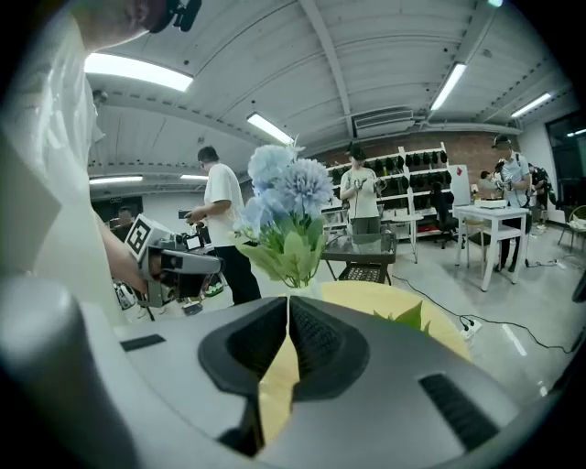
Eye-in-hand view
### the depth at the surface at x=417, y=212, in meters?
2.259 m

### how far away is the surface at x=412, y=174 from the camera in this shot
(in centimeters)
214.4 cm

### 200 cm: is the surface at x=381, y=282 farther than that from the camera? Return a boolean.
false

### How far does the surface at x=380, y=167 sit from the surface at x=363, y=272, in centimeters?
235.8 cm

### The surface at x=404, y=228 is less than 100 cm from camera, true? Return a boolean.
false

